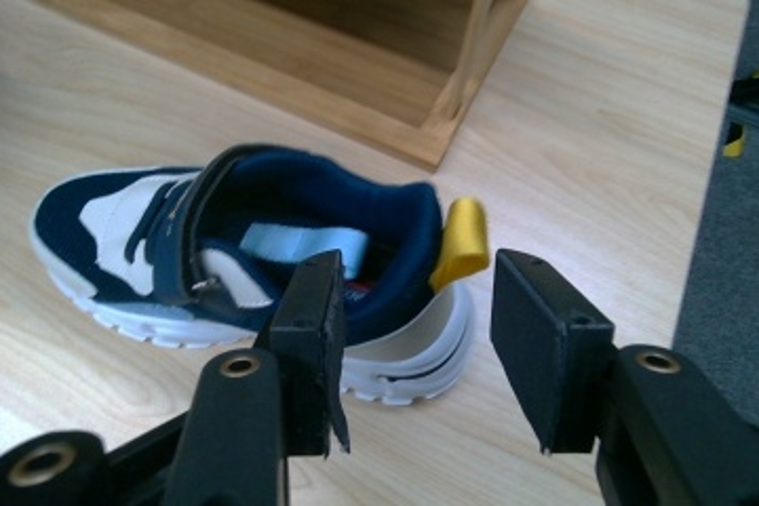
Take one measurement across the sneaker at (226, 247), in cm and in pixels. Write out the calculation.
Physical size ≈ 21.1 cm
Opposite edges: (43, 200), (470, 310)
Apparent size = √((470 − 43)² + (310 − 200)²) = 441 px
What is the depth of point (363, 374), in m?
0.209
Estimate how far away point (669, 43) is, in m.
0.348
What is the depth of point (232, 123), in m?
0.299
